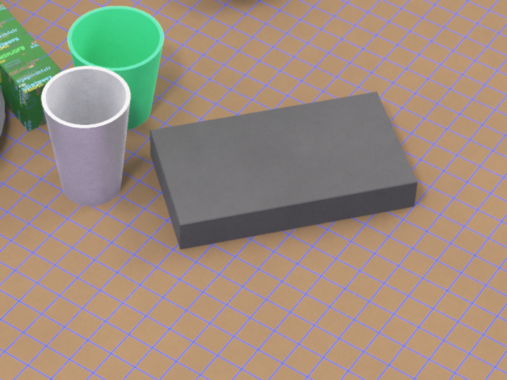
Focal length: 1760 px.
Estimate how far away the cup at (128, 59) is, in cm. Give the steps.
Physical size: about 8.4 cm
Endpoints: (89, 11), (154, 90)
Apparent size = sqrt((154 - 89)^2 + (90 - 11)^2) = 102 px
Depth = focal length * physical size / apparent size = 1760 * 8.4 / 102 = 144.9 cm
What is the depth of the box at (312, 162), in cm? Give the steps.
Physical size: about 19.8 cm
Endpoints: (162, 190), (401, 146)
Apparent size = sqrt((401 - 162)^2 + (190 - 146)^2) = 243 px
Depth = focal length * physical size / apparent size = 1760 * 19.8 / 243 = 143.4 cm
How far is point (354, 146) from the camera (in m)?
1.431
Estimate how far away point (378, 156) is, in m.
1.424
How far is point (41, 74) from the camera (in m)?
1.457
